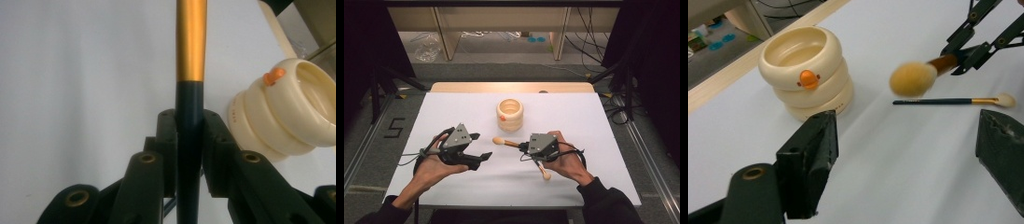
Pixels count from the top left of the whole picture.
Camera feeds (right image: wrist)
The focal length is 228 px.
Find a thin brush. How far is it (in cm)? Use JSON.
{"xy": [951, 102], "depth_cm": 31.5}
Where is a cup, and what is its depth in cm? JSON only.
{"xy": [806, 72], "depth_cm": 24.9}
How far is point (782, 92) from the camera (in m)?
0.278
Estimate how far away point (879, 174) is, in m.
0.265
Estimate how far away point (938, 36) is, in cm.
42.1
